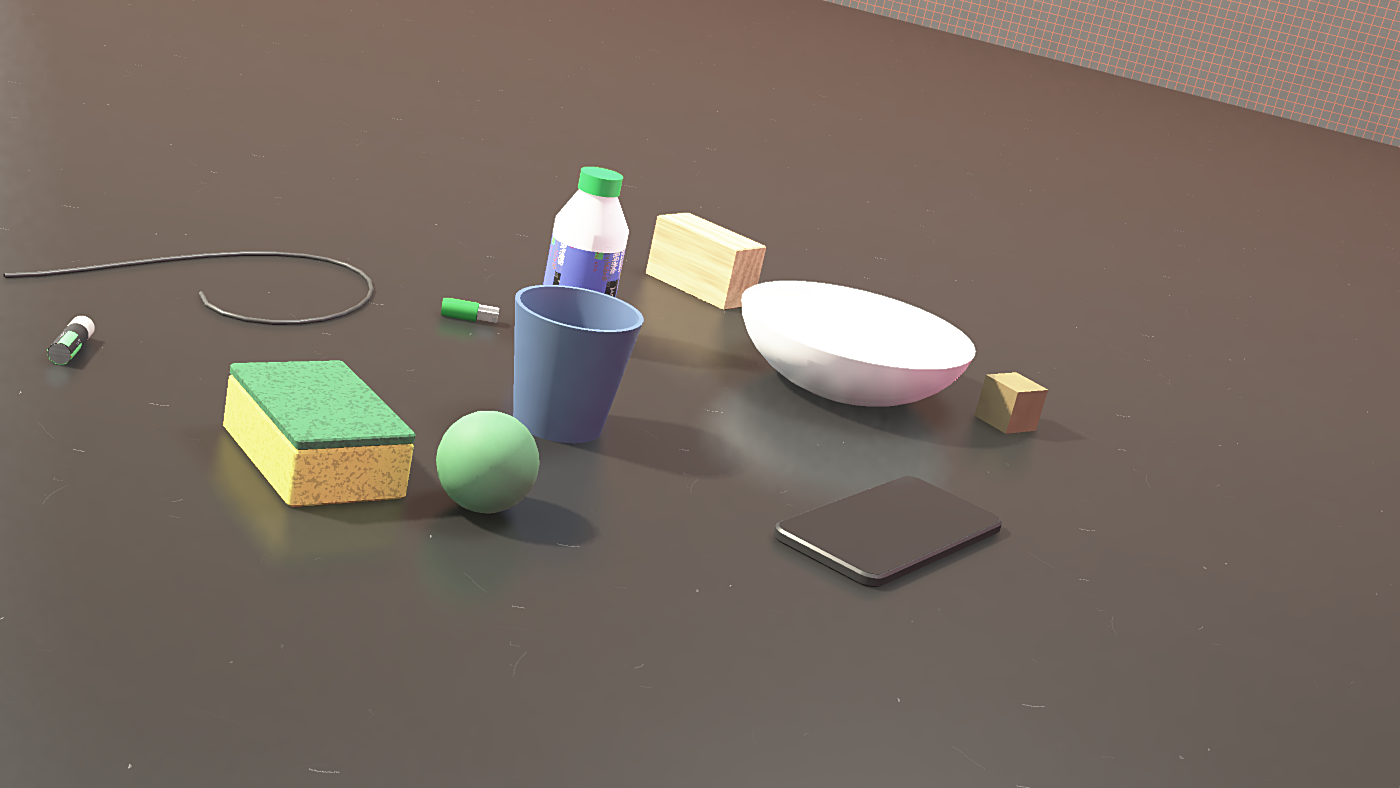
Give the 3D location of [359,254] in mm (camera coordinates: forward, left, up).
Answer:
(1338, 265, 109)

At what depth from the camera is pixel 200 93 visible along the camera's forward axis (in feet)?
5.600

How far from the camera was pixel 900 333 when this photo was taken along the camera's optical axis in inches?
52.68

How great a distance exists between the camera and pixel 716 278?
1.397 m

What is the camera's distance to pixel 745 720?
2.655 ft

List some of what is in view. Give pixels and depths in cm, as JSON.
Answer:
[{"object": "sponge", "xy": [318, 432], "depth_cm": 91.5}, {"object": "plug", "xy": [468, 310], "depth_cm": 124.2}]

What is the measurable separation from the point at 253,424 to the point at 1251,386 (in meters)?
0.923

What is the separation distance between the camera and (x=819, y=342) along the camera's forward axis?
133.4 centimetres

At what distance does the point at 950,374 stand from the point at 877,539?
0.790 ft

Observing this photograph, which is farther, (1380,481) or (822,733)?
(1380,481)

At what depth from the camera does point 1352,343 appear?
1733 millimetres

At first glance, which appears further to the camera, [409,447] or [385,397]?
[385,397]

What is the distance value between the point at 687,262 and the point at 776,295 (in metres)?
0.119

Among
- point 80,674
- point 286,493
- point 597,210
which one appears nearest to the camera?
point 80,674

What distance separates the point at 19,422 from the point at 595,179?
17.07 inches

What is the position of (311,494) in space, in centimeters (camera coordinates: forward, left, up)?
(91.8, 20.7, -5.4)

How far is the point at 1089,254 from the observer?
73.16 inches

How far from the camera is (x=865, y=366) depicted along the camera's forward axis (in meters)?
1.189
